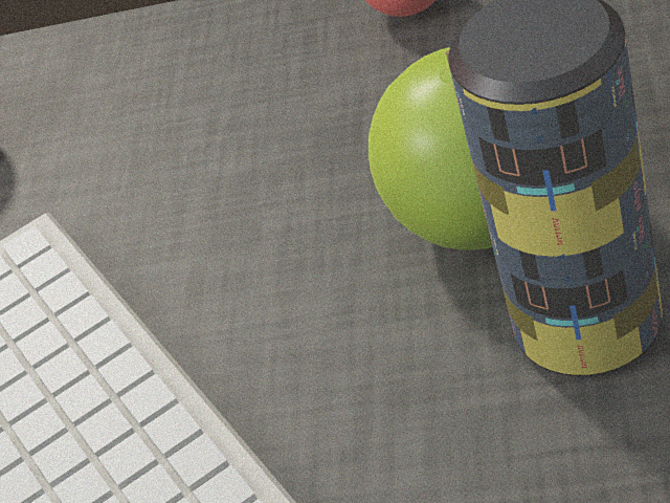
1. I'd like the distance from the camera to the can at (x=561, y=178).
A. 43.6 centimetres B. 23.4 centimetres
A
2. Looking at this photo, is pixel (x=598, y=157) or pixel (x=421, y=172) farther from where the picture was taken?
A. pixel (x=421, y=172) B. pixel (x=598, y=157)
A
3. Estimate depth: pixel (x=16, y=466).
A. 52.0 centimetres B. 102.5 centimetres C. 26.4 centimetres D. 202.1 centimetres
A
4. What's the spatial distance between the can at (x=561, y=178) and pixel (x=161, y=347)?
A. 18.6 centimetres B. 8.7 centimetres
A
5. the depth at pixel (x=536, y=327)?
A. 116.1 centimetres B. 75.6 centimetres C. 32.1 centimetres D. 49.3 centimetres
D
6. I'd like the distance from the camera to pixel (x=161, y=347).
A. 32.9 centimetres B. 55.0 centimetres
B
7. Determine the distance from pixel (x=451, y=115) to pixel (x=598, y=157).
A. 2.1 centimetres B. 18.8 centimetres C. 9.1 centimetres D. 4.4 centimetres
C
